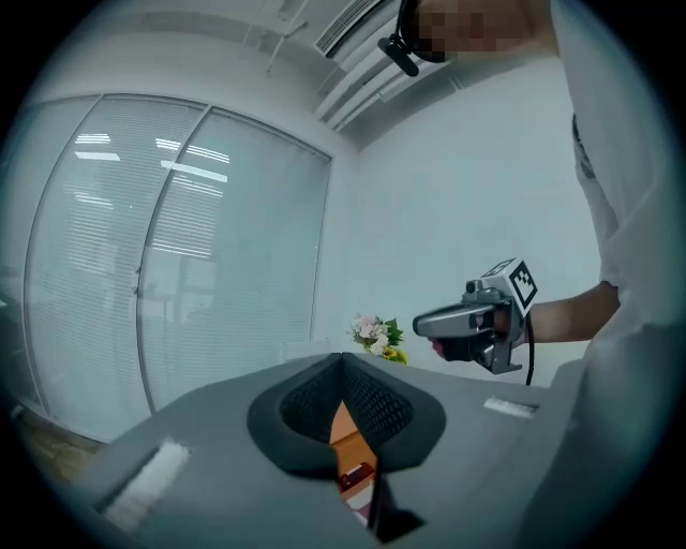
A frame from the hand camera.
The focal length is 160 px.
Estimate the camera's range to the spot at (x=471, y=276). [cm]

67.3

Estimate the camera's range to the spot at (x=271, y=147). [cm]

98.0

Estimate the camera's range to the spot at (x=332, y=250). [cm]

129.9

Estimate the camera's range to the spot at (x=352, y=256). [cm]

135.2

